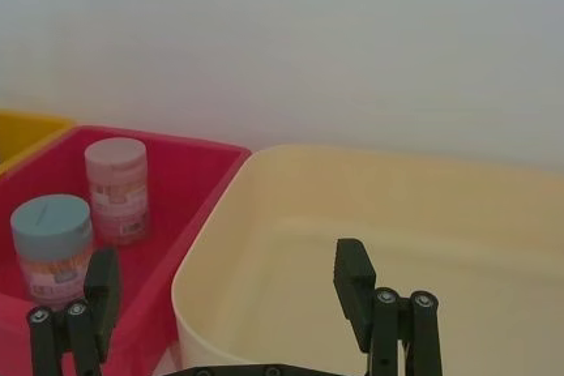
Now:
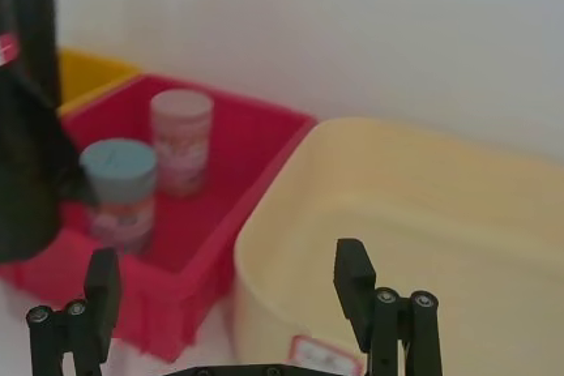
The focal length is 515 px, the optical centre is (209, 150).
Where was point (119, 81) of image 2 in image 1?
[51, 137]
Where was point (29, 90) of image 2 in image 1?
moved
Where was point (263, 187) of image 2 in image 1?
[198, 224]
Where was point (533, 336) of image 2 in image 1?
[476, 333]
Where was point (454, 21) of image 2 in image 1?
[363, 43]
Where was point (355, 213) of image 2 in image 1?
[298, 237]
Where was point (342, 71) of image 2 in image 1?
[269, 101]
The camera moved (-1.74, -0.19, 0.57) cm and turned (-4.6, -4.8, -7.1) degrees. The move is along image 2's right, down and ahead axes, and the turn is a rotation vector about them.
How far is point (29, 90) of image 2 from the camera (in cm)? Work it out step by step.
Match in image 1: it moved, so can't triangulate
Depth by eye ~ 19.1 cm
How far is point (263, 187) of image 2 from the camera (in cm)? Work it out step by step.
Match in image 1: (198, 224)
Lens distortion: small
Corrected for the turn = (198, 224) rotated by (4.6, 4.8, 7.1) degrees = (235, 183)
Disparity in x = 235 - 263 = -28 px
Pixels from centre = 235 - 209 = 26 px
Depth = (focal length * move right - pixels from centre * move ahead) / disparity = (515 * (-1.74) - 26 * 0.57) / (-28) = (-896.1 - 14.82) / (-28) = -910.92 / (-28) = 32.5 cm
